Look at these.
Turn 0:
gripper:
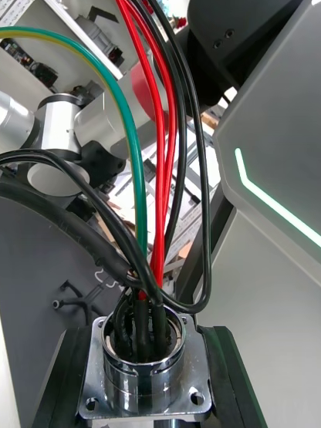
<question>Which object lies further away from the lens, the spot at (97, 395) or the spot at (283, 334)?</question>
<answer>The spot at (283, 334).</answer>
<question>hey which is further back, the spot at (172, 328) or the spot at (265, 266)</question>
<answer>The spot at (265, 266).</answer>
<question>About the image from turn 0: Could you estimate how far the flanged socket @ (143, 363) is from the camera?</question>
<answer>8.9 cm.</answer>
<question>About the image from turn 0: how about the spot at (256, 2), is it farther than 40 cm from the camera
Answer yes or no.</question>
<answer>No.</answer>
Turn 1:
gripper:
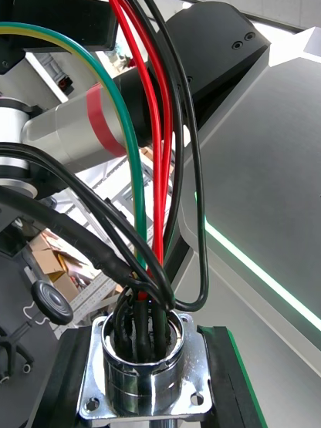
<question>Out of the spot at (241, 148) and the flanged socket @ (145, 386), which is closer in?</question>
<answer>The flanged socket @ (145, 386).</answer>
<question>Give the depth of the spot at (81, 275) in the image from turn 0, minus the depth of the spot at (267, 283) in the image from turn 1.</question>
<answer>241.6 cm.</answer>
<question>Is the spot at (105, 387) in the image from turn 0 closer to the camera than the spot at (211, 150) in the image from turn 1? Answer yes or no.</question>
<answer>Yes.</answer>
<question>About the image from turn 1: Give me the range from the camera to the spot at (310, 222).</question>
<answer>14.8 cm.</answer>
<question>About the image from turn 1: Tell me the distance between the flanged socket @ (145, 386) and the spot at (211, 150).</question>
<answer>13.7 cm.</answer>
